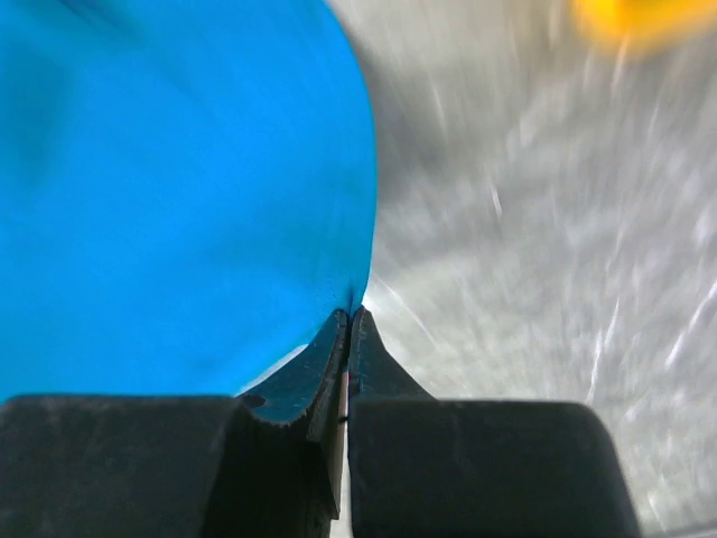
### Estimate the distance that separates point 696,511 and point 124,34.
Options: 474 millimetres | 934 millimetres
474 millimetres

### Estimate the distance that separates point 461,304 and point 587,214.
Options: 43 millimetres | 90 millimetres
90 millimetres

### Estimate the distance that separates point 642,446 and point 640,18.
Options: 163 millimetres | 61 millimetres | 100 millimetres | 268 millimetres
268 millimetres

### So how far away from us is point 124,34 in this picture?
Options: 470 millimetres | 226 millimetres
226 millimetres

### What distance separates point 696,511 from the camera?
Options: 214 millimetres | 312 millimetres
312 millimetres

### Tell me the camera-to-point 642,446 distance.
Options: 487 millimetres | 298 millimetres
298 millimetres

